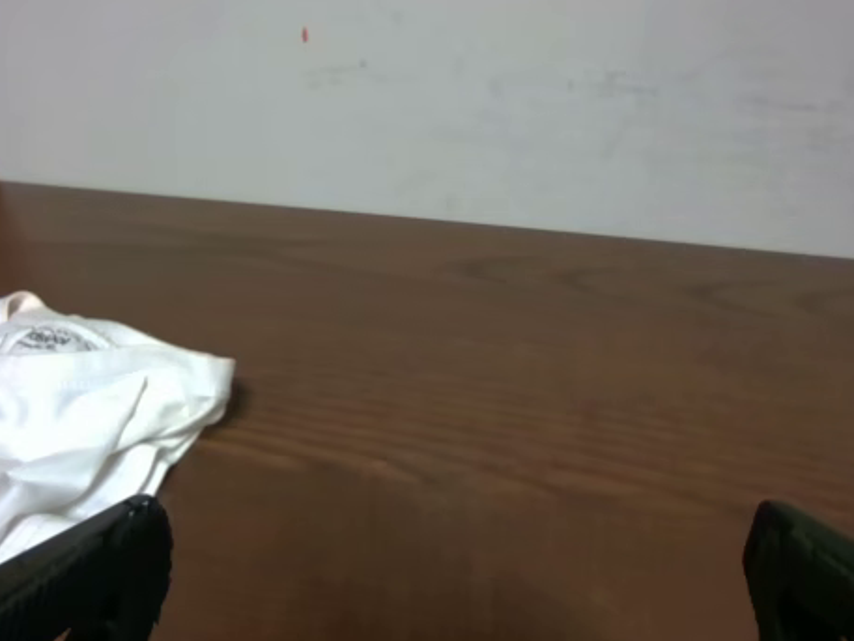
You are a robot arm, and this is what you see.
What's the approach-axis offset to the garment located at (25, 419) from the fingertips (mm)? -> 173
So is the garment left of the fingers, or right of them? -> left
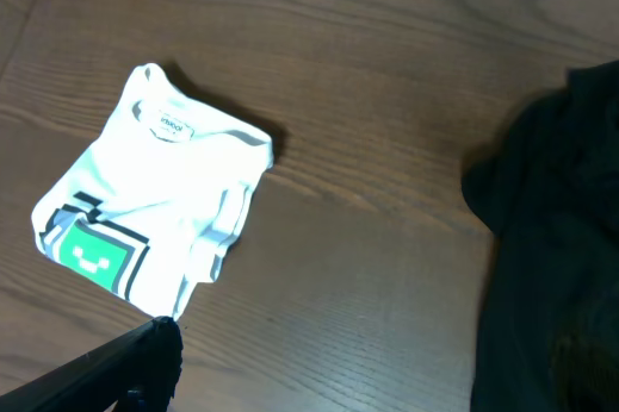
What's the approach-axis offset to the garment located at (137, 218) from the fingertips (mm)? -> 251
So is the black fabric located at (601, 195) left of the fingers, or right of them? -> right
